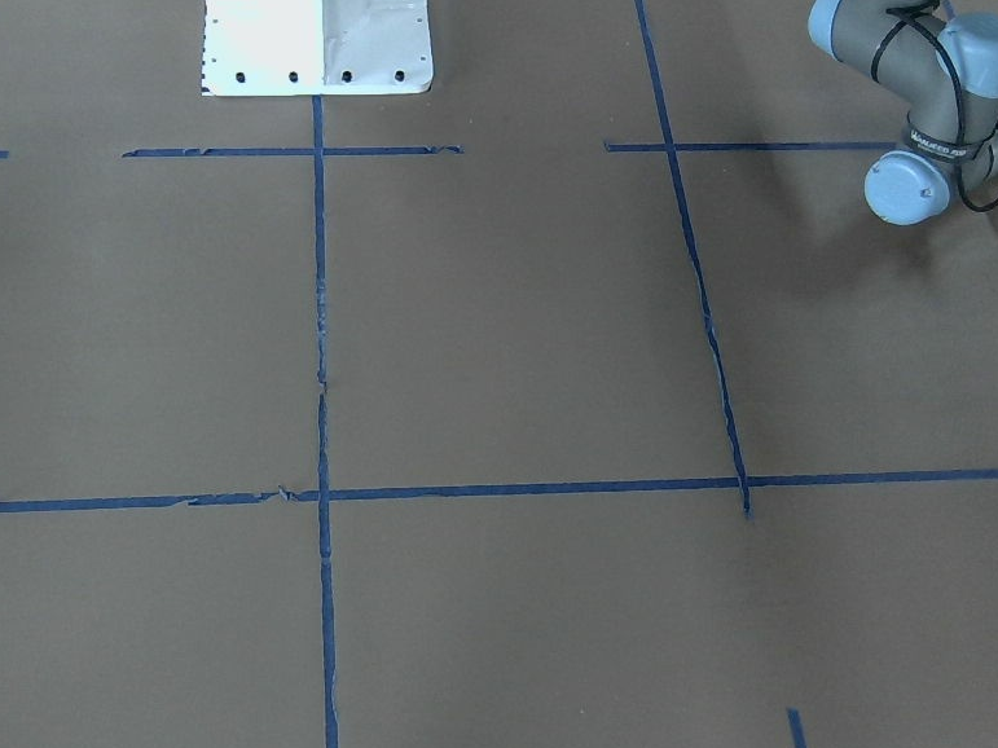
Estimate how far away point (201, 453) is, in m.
0.84
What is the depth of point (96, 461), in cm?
84.2
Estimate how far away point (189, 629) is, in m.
0.78
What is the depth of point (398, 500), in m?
0.84
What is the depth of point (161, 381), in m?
0.88
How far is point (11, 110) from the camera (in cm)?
100.1
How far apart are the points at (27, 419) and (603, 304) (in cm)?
58.5
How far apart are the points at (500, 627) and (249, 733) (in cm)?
23.3
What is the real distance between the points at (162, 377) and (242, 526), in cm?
17.4
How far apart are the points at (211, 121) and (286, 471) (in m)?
0.43
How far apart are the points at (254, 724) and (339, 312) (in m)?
0.40
